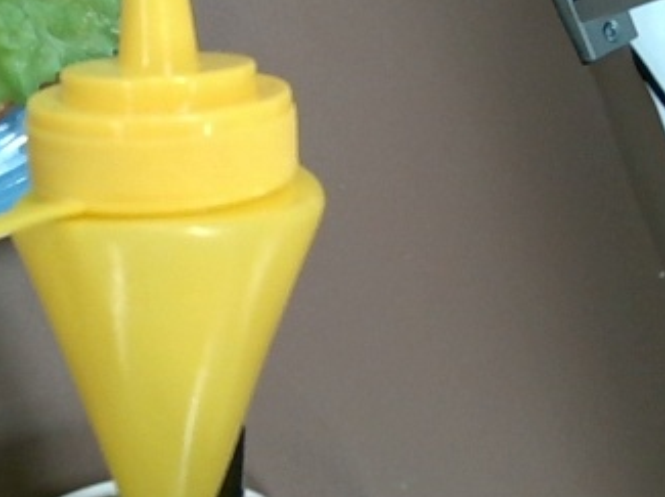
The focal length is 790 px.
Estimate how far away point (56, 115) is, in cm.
9.9
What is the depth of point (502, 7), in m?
0.421
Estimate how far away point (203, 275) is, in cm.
9.9
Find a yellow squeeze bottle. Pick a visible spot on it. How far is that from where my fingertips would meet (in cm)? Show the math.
Where the fingertips would meet: at (202, 471), depth: about 16.4 cm
Yellow squeeze bottle: at (164, 283), depth: about 9.8 cm
Forward = object depth - fingertip depth = 9.8 - 16.4 = -6.6 cm
Right of the fingertips: about 0.0 cm
Down from the fingertips: about -4.7 cm
Total distance = sqrt(forward^2 + right^2 + down^2) = sqrt((-6.6)^2 + 0.0^2 + (-4.7)^2) = 8.1 cm
